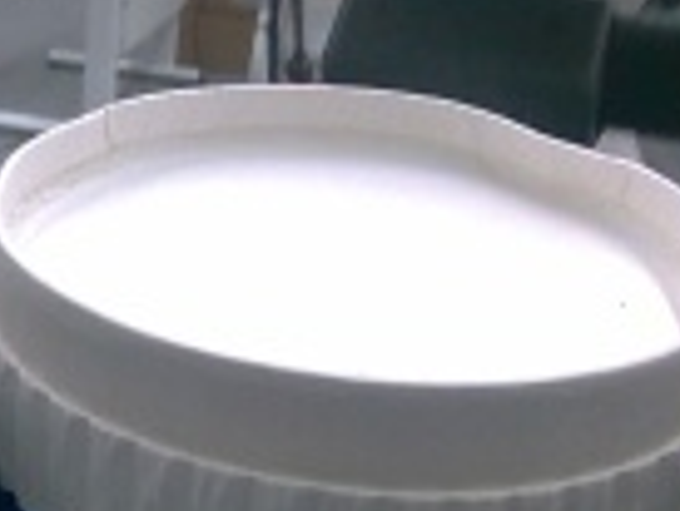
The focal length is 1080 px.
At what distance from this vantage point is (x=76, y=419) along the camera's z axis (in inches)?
2.82

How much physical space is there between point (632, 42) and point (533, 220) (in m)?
0.075

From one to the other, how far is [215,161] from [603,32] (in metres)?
0.074

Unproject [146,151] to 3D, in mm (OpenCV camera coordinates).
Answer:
(-20, -11, 109)

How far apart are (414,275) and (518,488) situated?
0.077 feet

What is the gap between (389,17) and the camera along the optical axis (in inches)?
6.38

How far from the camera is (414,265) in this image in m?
0.089

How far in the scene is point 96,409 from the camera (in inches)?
2.81

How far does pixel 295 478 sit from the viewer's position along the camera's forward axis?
2.64 inches

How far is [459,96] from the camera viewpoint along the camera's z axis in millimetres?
162

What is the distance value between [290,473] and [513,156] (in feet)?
0.187

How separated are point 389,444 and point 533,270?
0.030 meters

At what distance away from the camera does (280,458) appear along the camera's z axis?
0.220ft

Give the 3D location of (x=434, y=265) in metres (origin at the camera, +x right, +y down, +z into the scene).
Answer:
(0.007, 0.001, 0.090)

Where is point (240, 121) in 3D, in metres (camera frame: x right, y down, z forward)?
(-0.011, -0.014, 0.118)

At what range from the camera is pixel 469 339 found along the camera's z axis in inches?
3.07

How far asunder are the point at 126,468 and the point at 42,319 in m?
0.013

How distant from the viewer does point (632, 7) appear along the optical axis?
160 mm
